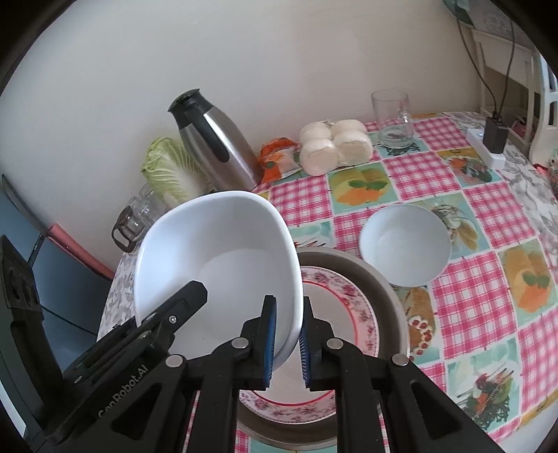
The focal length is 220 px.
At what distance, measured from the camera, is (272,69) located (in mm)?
398

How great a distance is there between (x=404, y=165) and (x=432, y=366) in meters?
0.34

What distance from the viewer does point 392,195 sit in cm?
32.0

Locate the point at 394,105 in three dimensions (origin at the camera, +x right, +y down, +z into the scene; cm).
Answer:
(21.1, -26.4, 29.9)

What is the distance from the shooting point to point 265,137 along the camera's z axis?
0.56 m

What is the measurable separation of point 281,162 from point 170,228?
0.35 meters

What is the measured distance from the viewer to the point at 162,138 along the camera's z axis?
42.0 centimetres

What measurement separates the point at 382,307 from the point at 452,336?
0.11 meters

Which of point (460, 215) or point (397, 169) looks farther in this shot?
point (397, 169)

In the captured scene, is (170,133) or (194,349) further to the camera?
(170,133)

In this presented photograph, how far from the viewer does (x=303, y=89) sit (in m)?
0.44

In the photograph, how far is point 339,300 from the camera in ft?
0.76

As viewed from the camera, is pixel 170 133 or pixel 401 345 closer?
pixel 401 345

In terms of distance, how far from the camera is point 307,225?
1.190 feet

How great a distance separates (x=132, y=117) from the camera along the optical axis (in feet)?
1.53

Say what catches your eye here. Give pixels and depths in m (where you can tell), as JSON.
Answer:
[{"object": "small white bowl", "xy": [405, 244], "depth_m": 0.244}, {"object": "grey plate", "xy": [384, 289], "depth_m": 0.195}, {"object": "charger", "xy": [490, 143]}, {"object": "floral-rimmed plate", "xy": [349, 314], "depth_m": 0.219}, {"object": "glass mug", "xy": [392, 118]}]

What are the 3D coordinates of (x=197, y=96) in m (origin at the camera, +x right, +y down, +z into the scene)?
(-0.173, -0.304, 0.333)

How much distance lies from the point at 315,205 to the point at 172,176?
0.35m
